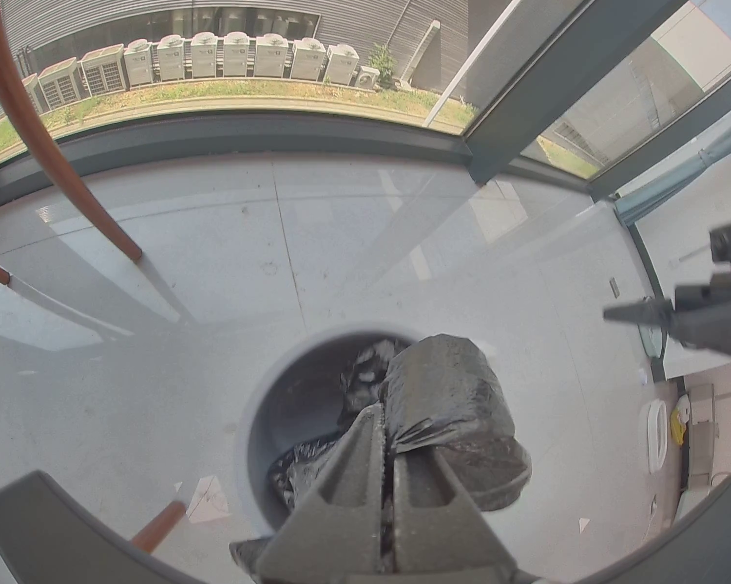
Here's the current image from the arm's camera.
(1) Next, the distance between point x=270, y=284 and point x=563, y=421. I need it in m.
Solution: Close to 0.888 meters.
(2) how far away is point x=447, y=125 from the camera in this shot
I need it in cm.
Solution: Point x=447, y=125 sits about 69.9 centimeters away.
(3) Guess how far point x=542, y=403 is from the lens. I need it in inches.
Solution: Its depth is about 23.1 inches.
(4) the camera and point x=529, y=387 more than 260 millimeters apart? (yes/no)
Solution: yes
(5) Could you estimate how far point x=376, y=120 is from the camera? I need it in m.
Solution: 0.613 meters or so.
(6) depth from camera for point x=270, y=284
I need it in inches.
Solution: Close to 17.4 inches.
